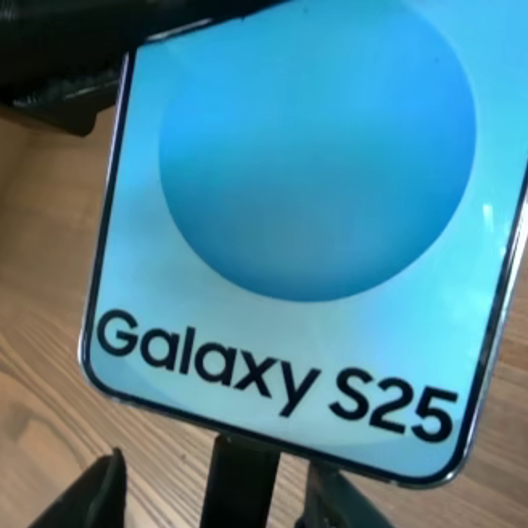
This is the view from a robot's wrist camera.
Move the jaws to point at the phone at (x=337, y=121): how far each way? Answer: 0.019 m to the right; 0.061 m up
